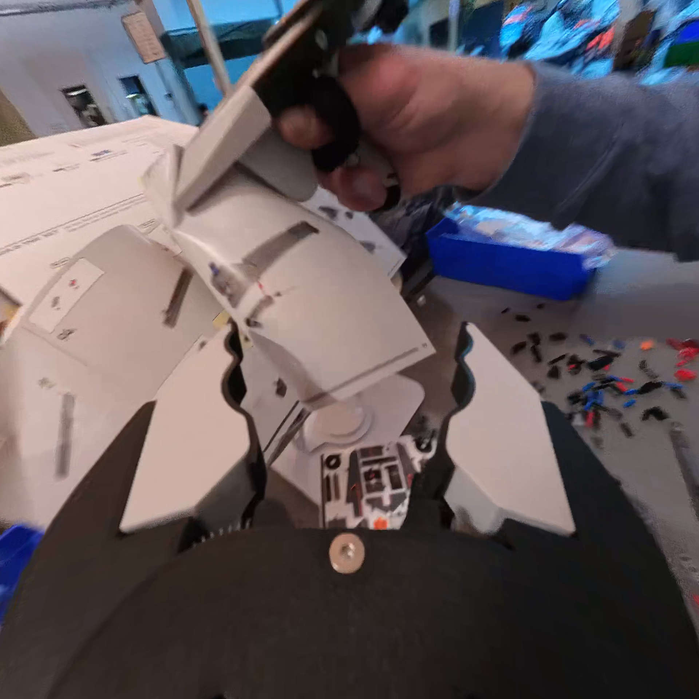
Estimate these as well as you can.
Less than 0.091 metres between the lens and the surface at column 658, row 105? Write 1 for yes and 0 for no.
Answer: 0
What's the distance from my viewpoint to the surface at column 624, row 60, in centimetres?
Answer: 123.2 centimetres.
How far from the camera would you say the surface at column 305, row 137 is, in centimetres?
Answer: Approximately 15.0 centimetres.
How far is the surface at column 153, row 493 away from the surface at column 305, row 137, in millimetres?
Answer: About 165 millimetres, straight-line.
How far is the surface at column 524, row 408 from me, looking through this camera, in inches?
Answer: The depth is 3.2 inches.
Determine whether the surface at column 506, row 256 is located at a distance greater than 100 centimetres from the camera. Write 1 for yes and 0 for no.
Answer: 0
